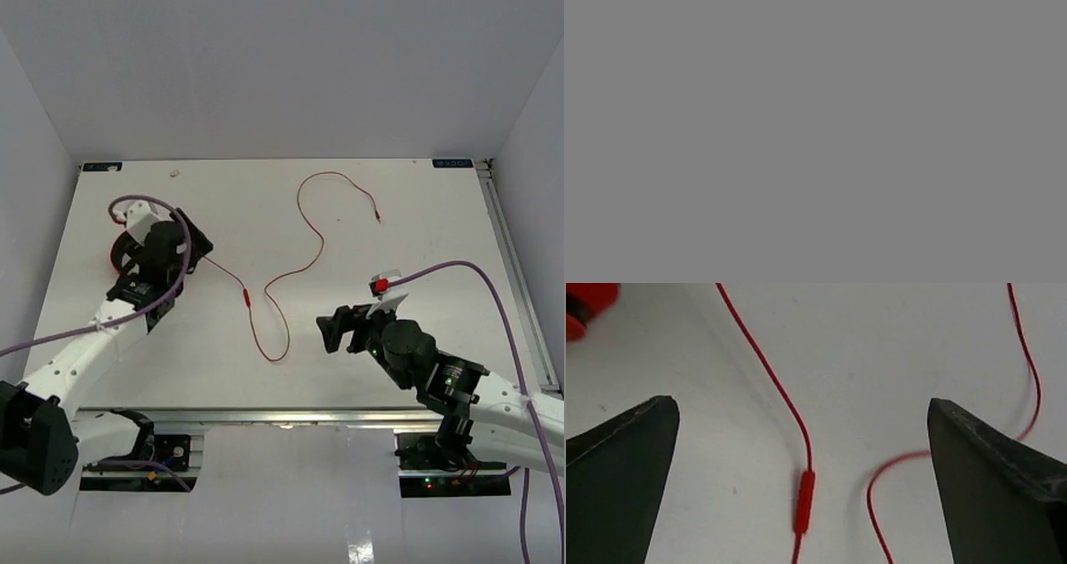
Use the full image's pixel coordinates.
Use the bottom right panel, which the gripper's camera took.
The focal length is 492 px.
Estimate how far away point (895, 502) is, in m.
0.360
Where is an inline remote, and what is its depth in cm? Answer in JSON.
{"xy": [804, 500], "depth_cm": 32.4}
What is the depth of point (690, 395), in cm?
31.2
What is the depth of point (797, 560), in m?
0.321
